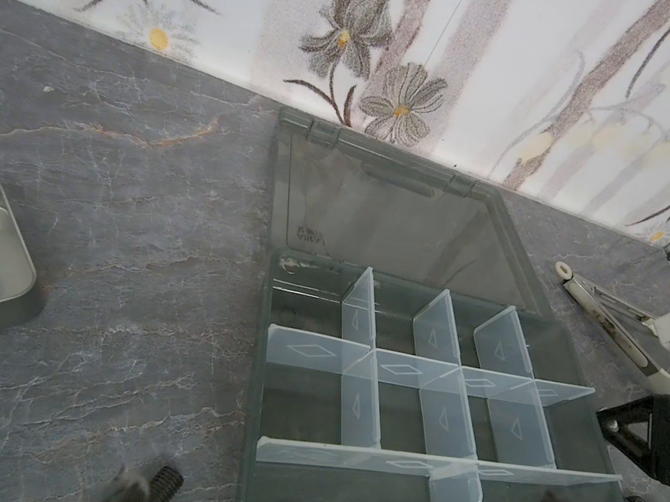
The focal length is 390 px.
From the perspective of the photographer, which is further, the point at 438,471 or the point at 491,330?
the point at 491,330

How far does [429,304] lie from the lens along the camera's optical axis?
1.103 ft

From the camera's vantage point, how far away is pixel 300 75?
0.478 metres

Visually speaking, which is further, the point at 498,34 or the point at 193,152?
the point at 498,34

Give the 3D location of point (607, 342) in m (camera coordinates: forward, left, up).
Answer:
(0.474, -0.335, -0.106)

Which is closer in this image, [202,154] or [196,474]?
[196,474]

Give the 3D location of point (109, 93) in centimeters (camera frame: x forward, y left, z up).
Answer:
(36.8, 20.4, 13.1)

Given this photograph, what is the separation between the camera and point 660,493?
37.7 centimetres

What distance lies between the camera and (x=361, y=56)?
46.4cm

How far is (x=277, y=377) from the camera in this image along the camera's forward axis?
28.3 centimetres

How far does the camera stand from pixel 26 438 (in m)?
0.213

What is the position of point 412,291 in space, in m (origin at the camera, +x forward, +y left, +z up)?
(0.336, -0.067, -0.034)

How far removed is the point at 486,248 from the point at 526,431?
21.2 cm

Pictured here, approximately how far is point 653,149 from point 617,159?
0.046 m

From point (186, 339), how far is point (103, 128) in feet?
0.632

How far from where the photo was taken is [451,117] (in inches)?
20.70

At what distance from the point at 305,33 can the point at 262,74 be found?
0.216 ft

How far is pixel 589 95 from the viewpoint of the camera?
0.511 m

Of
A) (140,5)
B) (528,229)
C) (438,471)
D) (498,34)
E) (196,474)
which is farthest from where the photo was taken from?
(528,229)

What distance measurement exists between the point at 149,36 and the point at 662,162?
70.7cm

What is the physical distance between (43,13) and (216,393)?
377mm

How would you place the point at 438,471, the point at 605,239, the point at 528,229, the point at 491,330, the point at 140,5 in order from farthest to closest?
the point at 605,239 > the point at 528,229 > the point at 140,5 > the point at 491,330 > the point at 438,471

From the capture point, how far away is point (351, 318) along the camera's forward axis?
31.1 centimetres
